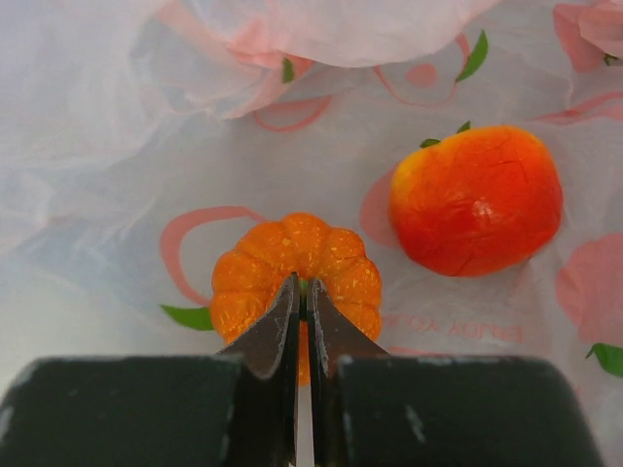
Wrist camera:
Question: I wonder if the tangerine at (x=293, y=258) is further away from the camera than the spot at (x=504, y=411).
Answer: yes

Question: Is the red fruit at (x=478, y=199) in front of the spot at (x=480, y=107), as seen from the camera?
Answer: yes

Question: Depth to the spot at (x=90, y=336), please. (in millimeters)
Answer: 237 mm

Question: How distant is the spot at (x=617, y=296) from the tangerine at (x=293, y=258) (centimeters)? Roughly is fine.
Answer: 17 cm

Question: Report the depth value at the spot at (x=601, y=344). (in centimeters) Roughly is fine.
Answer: 19 cm

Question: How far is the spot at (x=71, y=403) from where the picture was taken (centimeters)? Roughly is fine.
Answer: 3 cm

